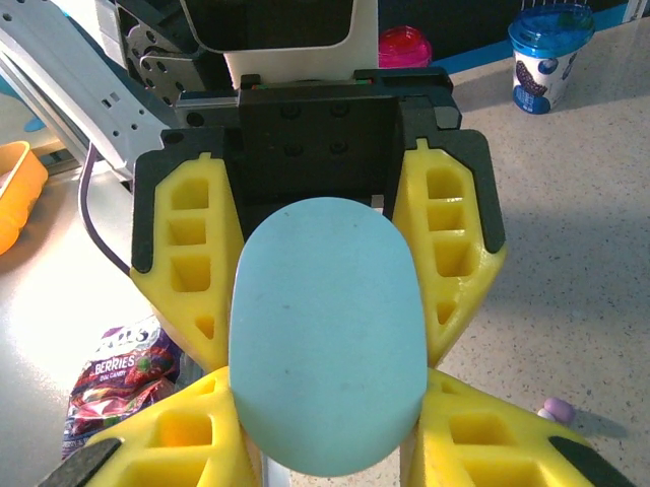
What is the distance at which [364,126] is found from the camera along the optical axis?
135 mm

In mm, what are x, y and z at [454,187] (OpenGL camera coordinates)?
(38, 18, -117)

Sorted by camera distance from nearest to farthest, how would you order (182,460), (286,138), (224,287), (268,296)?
(182,460) < (268,296) < (224,287) < (286,138)

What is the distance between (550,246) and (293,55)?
37.7 centimetres

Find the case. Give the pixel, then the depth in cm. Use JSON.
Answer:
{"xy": [327, 336], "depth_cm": 7.8}

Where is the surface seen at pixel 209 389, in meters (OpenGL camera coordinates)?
(-0.024, -0.030, -0.083)

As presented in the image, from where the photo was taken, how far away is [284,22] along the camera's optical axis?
0.100 meters

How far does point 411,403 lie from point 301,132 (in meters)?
0.096

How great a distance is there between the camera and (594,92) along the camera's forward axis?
54.6 cm

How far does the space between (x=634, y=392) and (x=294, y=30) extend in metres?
0.368

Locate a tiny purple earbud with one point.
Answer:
(558, 409)

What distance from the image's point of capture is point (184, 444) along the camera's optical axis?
0.061m

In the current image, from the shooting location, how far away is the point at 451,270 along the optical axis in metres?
0.114

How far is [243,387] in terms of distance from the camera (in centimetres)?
7.6

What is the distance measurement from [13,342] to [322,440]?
0.588 metres

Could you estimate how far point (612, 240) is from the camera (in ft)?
1.305

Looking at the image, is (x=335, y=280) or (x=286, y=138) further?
(x=286, y=138)

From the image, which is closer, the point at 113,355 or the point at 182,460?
the point at 182,460

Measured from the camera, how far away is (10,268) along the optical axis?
599 millimetres
